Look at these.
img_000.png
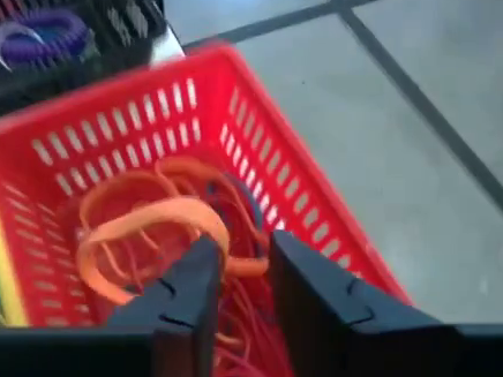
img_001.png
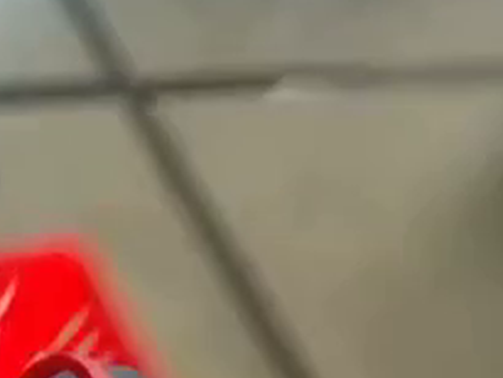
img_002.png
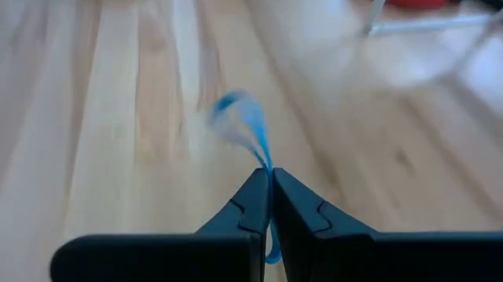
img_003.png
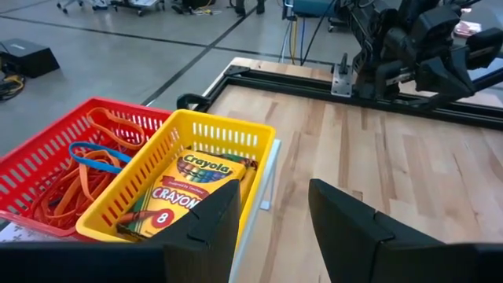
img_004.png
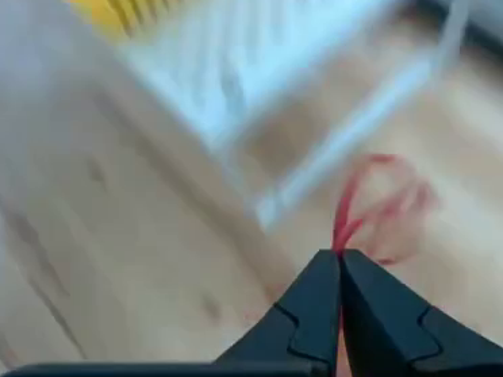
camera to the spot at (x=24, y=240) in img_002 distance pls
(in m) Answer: Approximately 0.160 m
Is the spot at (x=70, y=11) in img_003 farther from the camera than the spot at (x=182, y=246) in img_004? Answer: Yes
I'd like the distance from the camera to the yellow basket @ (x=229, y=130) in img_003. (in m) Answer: Approximately 0.269 m
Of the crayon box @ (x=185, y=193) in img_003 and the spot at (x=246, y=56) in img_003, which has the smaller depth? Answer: The crayon box @ (x=185, y=193) in img_003
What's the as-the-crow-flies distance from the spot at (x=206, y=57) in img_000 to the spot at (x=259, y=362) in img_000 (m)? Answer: Approximately 0.130 m
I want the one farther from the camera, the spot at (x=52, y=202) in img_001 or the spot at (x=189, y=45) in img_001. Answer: The spot at (x=189, y=45) in img_001
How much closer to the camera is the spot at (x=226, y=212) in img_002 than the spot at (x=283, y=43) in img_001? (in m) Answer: 2.507 m
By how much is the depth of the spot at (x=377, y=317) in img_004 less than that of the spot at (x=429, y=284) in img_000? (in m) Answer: 1.175 m
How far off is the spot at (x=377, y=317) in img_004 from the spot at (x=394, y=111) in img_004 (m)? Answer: Approximately 0.280 m
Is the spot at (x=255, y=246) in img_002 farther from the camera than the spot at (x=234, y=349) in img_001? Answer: No
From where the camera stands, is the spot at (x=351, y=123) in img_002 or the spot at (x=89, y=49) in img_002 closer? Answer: The spot at (x=351, y=123) in img_002
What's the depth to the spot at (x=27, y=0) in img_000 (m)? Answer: Approximately 0.213 m
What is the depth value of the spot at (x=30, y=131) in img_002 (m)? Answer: Approximately 0.208 m
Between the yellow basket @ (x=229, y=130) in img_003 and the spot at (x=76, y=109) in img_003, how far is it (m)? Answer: Approximately 0.174 m
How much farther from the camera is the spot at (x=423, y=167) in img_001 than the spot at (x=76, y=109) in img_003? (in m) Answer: 2.293 m
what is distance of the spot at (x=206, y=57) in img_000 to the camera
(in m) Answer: Approximately 0.161 m
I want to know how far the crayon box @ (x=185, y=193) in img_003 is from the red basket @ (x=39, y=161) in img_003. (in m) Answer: Approximately 0.152 m
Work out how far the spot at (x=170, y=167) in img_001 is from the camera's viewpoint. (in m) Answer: Approximately 1.938 m
